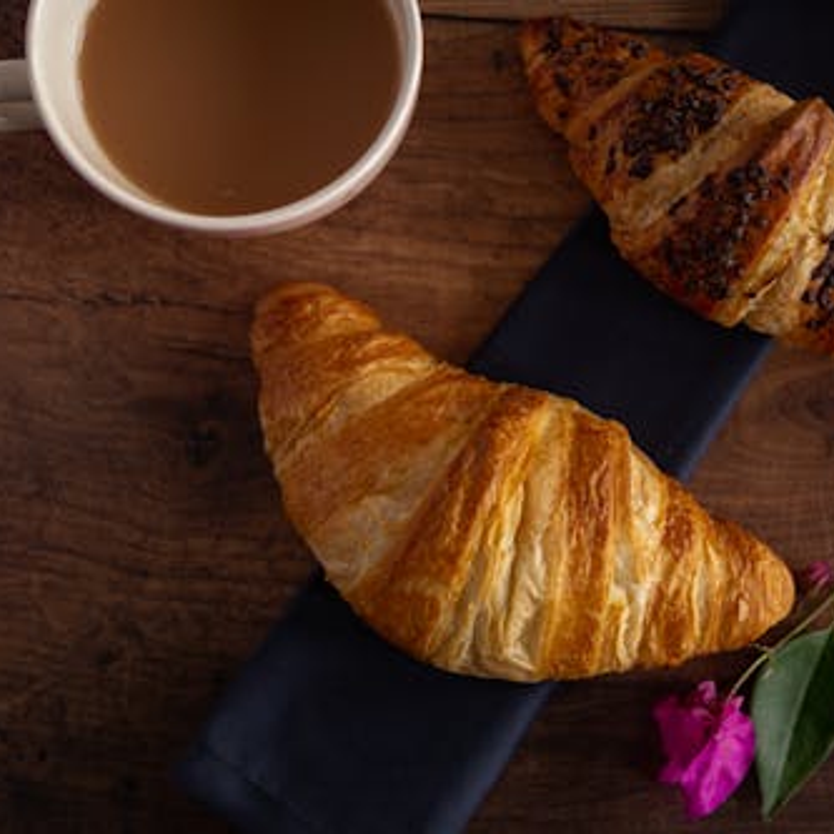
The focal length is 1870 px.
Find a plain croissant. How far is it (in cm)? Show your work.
Position in the image: (489, 509)
Endpoints: (254, 354), (745, 644)
Apparent size = √((745 - 254)² + (644 - 354)²) = 570 px
Actual size ≈ 13.8 cm
Depth = focal length · actual size / apparent size = 1870 · 13.8 / 570 = 45.3 cm
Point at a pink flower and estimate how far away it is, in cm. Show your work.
Position in the image: (705, 747)
Endpoints: (700, 684), (710, 812)
Apparent size = √((710 - 700)² + (812 - 684)²) = 128 px
Actual size ≈ 3.3 cm
Depth = focal length · actual size / apparent size = 1870 · 3.3 / 128 = 48.2 cm
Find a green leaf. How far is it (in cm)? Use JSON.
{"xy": [802, 710], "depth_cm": 48.4}
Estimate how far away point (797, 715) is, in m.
0.484
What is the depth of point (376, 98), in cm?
45.8
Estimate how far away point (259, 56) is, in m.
0.460
